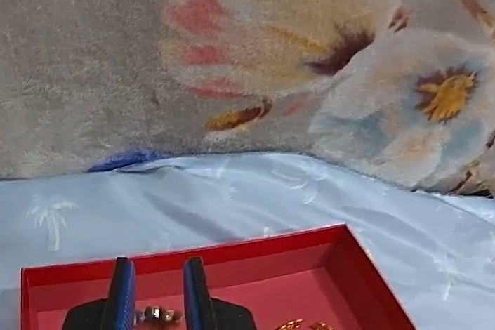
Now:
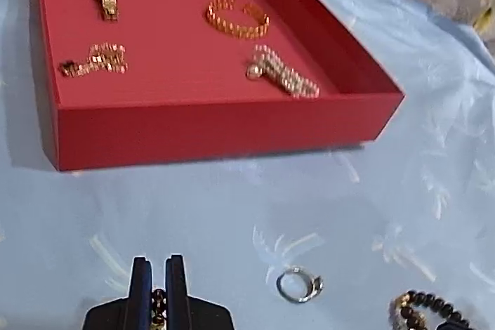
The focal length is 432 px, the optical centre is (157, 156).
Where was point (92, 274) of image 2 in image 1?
out of view
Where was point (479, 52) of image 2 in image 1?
out of view
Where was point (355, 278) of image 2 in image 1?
out of view
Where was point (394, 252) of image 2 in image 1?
out of view
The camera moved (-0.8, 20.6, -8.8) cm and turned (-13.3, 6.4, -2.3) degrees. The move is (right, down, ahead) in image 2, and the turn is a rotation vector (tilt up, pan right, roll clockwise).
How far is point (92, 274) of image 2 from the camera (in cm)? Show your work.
Same point in image 1: out of view, so can't triangulate
Depth by eye ≈ 19.6 cm
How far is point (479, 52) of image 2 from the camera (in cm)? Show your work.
Same point in image 1: out of view, so can't triangulate
Depth by eye ≈ 52.6 cm
